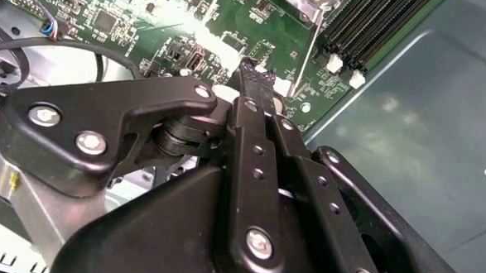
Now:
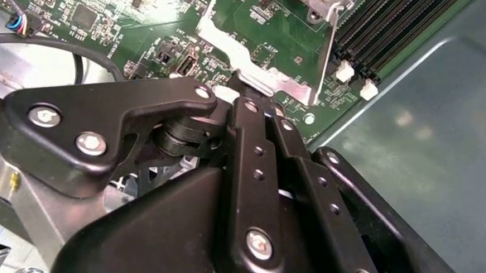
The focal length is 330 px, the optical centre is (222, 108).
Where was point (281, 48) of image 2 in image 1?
[278, 44]
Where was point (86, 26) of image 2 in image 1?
[106, 29]
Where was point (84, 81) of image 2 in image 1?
[103, 78]
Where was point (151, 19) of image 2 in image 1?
[162, 21]
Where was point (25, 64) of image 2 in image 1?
[52, 65]
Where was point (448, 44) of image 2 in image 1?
[426, 36]
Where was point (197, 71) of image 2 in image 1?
[204, 66]
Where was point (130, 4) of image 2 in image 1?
[144, 9]
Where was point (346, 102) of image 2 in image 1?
[339, 91]
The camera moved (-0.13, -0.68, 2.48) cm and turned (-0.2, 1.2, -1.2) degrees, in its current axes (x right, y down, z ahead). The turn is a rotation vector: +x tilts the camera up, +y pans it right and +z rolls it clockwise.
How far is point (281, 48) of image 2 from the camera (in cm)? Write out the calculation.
Same point in image 1: (278, 44)
Lens distortion: small
Without the rotation = (278, 44) rotated by (0.2, -1.2, 1.2) degrees = (272, 44)
Parallax in x = 272 - 281 = -9 px, too small to triangulate
Depth by eye ≈ 18.8 cm
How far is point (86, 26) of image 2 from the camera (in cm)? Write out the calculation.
Same point in image 1: (106, 29)
Lens distortion: small
Without the rotation = (106, 29) rotated by (0.2, -1.2, 1.2) degrees = (100, 25)
Parallax in x = 100 - 86 = 14 px
Pixels from centre = 100 - 222 = -122 px
Depth = (focal length · move right - pixels from centre · move ahead) / parallax = (330 · (-0.13) - (-122) · 2.48) / 14 = (-42.9 - (-302.56)) / 14 = 259.66 / 14 = 18.5 cm
